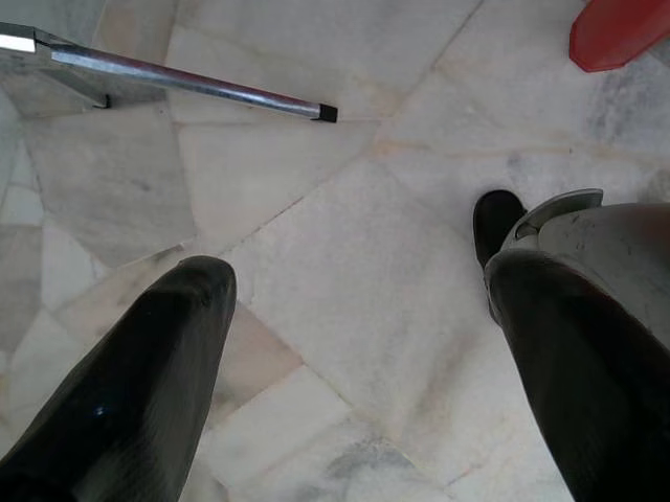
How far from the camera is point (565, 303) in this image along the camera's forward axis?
2.91 inches

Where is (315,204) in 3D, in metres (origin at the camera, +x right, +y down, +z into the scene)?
(-0.037, -0.070, 0.659)

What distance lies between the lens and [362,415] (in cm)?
68.6

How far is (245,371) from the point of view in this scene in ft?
2.391

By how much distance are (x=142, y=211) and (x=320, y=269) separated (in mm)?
326

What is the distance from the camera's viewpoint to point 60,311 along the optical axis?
2.641 feet

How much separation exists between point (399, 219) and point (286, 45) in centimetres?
31.0

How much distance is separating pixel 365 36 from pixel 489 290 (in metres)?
0.591

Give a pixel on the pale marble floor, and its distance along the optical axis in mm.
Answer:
[345,240], 657 mm

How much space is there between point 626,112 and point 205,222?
62.5cm

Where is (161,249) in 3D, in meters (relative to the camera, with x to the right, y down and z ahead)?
(-0.305, -0.001, 0.728)

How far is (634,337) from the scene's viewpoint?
6.4 cm

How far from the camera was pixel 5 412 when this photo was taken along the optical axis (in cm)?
89.3

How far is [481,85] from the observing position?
1.896 feet

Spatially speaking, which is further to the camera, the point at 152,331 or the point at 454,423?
the point at 454,423

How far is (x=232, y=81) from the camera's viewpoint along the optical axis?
656mm

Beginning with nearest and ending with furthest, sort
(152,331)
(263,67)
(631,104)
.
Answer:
1. (152,331)
2. (631,104)
3. (263,67)

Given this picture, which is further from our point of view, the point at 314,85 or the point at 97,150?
the point at 97,150
